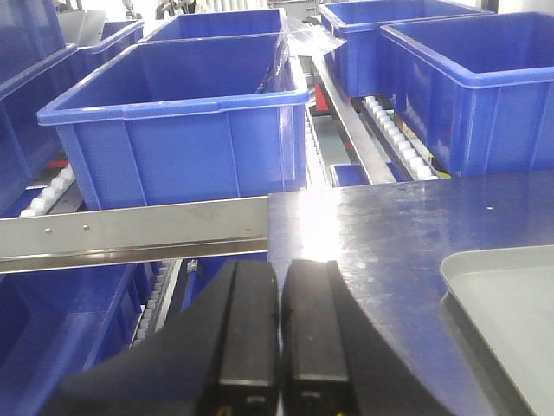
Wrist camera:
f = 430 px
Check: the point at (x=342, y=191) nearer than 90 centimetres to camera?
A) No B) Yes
B) Yes
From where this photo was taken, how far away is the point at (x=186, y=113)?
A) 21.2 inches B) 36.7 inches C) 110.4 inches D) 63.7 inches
A) 21.2 inches
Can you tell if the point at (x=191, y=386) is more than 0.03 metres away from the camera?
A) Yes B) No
A) Yes
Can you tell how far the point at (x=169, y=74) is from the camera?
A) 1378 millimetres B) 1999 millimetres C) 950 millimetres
C) 950 millimetres
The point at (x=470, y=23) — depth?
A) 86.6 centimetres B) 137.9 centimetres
A) 86.6 centimetres
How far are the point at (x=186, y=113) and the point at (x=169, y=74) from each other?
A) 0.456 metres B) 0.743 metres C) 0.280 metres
A) 0.456 metres
